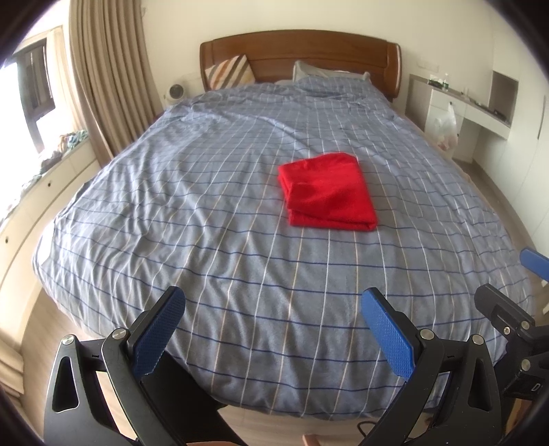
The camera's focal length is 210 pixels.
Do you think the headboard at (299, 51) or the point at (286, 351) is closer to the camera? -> Should be the point at (286, 351).
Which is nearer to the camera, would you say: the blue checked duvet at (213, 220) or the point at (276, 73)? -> Closer: the blue checked duvet at (213, 220)
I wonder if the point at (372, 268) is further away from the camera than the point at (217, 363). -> Yes
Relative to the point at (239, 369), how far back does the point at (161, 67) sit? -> Approximately 129.9cm.
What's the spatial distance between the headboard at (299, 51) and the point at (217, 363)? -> About 196.3cm.
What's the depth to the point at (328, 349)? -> It's roughly 25.4cm from the lens.
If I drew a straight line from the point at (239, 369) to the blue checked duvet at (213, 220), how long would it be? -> Around 28.2cm.
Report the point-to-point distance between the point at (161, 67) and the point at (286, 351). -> About 260.0cm, straight-line.
